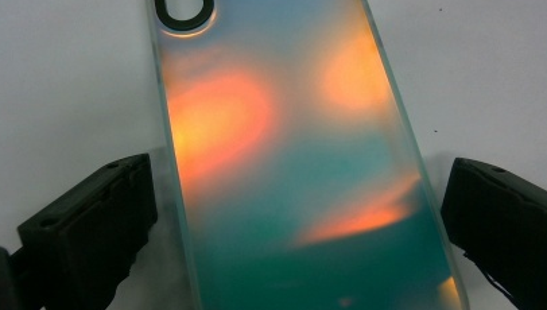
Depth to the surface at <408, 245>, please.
Approx. 0.088 metres.

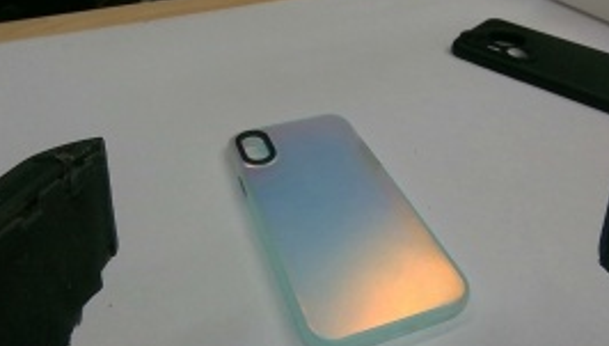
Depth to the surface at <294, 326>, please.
Approx. 0.206 metres.

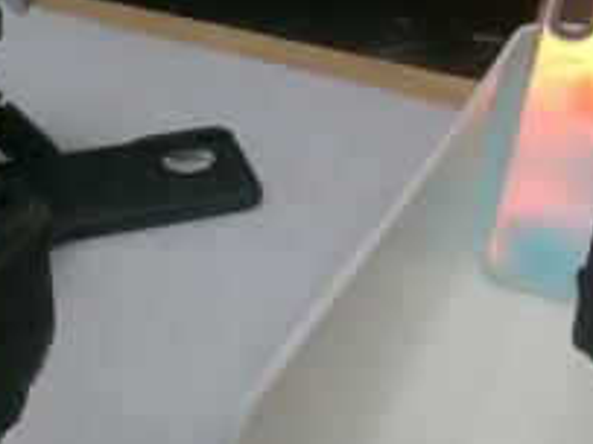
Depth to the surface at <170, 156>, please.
Approx. 0.367 metres.

